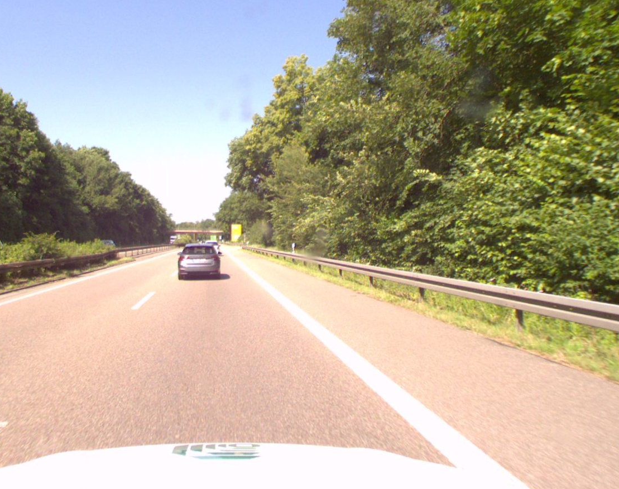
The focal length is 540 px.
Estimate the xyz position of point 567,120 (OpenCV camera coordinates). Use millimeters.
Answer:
(4649, -2287, 11191)

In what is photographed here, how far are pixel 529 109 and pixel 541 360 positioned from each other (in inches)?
324

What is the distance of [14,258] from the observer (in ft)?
63.6

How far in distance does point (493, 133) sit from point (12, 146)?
60.7m

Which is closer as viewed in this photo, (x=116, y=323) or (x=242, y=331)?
(x=242, y=331)

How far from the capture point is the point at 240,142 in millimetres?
51188

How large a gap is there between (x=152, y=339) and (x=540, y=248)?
301 inches

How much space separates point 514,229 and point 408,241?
5.93 metres

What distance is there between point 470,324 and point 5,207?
60.2 meters

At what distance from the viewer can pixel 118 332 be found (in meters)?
8.66

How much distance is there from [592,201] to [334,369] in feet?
20.7

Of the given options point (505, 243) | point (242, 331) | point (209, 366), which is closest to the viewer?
point (209, 366)

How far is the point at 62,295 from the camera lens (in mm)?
14885

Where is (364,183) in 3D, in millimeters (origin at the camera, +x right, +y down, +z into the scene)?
(1700, -2095, 19575)

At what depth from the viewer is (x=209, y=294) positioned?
15154mm

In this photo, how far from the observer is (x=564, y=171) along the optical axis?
1051 centimetres

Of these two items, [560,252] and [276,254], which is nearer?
[560,252]

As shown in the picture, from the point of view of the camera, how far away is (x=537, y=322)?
9396 mm

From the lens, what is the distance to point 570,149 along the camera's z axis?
434 inches

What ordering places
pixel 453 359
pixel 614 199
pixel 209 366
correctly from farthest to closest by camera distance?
pixel 614 199
pixel 453 359
pixel 209 366

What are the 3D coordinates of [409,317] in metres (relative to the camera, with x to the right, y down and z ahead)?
(1.76, 1.37, 10.86)

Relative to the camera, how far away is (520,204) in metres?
12.1

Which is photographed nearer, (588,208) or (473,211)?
(588,208)
